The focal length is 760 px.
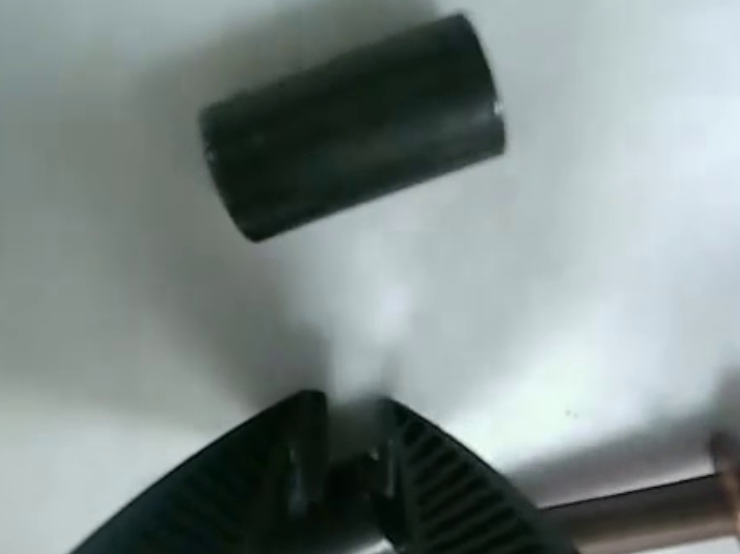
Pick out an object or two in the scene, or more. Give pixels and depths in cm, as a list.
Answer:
- copper bolt (659, 512): 12.0 cm
- loose black sleeve (353, 128): 9.0 cm

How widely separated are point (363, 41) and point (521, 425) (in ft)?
0.209

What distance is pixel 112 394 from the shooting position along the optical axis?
11.7 centimetres

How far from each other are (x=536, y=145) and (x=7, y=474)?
97mm

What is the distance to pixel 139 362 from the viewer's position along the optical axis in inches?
4.52

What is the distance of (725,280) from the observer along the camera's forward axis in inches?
4.36

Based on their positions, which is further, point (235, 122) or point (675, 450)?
point (675, 450)

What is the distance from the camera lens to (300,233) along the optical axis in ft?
0.352

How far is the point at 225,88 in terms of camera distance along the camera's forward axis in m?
0.099

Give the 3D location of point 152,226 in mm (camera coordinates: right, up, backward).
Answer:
(-30, 7, -105)

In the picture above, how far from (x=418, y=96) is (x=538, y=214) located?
2.8 cm

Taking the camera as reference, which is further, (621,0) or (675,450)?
(675,450)

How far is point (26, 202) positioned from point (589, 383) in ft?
0.282

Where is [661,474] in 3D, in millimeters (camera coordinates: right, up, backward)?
(48, -33, -124)

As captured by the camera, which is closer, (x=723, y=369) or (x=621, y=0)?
(x=621, y=0)

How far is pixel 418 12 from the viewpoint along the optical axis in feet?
0.315

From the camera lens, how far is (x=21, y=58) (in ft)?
0.311

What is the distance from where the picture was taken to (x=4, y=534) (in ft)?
0.419
